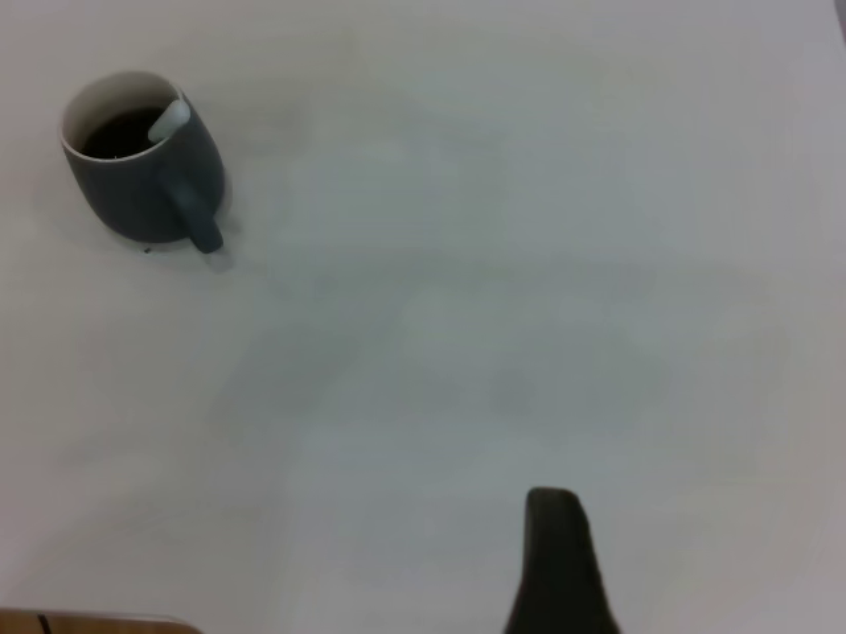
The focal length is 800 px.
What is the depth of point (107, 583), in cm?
47.6
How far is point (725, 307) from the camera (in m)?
0.561
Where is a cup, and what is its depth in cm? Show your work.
Location: (139, 178)
Opposite edges: (87, 200), (211, 138)
Size in the image = sqrt((211 - 87)^2 + (200 - 138)^2) = 139 px
Physical size: about 9.5 cm
Depth = focal length * physical size / size in the image = 800 * 9.5 / 139 = 54.7 cm
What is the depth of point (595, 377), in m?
0.536
